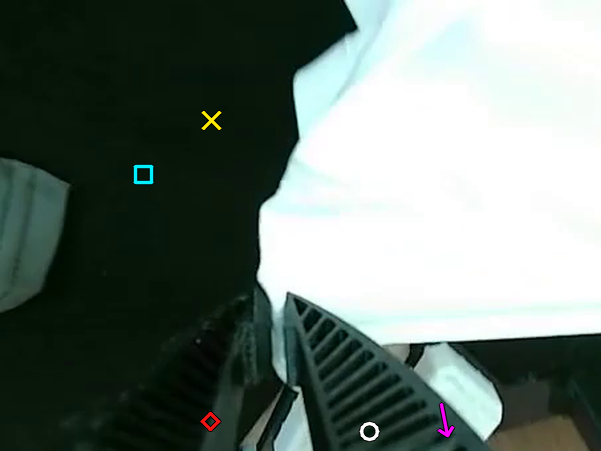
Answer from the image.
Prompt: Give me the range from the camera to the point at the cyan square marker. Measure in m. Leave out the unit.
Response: 0.209

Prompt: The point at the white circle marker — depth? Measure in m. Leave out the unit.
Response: 0.092

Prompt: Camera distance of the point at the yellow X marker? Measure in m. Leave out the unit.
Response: 0.201

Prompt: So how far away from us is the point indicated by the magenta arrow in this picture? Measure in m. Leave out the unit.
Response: 0.090

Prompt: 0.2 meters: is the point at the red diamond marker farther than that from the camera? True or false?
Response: False.

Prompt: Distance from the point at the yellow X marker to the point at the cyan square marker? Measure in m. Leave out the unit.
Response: 0.031

